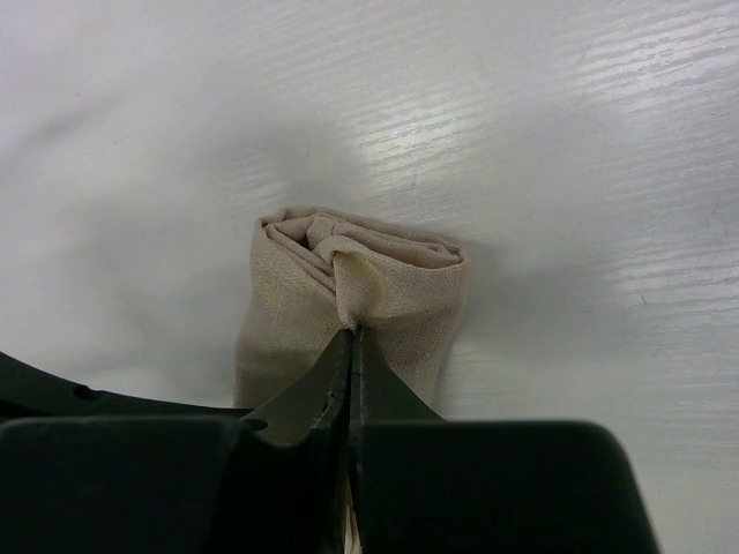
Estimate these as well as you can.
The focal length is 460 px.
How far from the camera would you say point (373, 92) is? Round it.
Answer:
16cm or so.
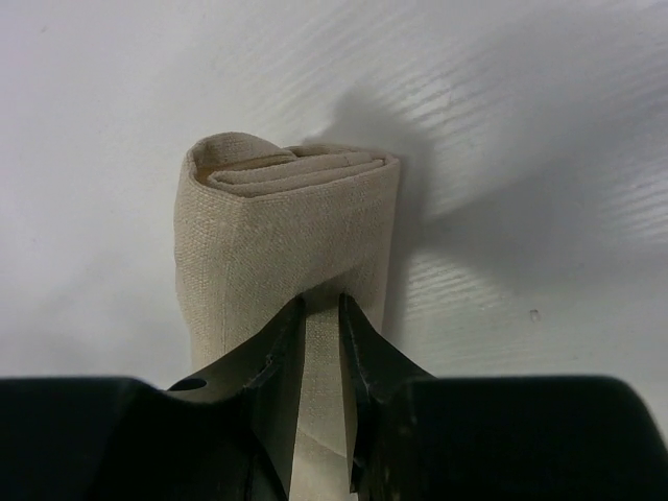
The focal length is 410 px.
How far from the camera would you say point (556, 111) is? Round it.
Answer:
12cm or so.
